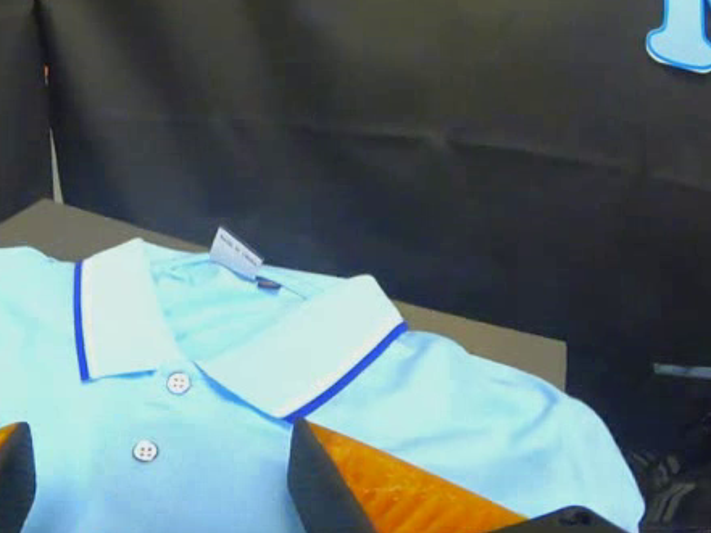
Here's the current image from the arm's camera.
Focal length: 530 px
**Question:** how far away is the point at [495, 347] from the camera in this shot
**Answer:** ~11.0 inches

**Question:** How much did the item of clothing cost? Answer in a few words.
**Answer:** Can't tell from the photo.

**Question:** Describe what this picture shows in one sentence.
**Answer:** A light blue polo shirt with a white, blue-edged collar lies on a flat brownish surface in front of a black cloth backdrop, with black and orange gripper fingers at the bottom of the view.

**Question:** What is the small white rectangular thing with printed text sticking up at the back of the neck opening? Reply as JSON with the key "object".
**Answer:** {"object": "clothing label"}

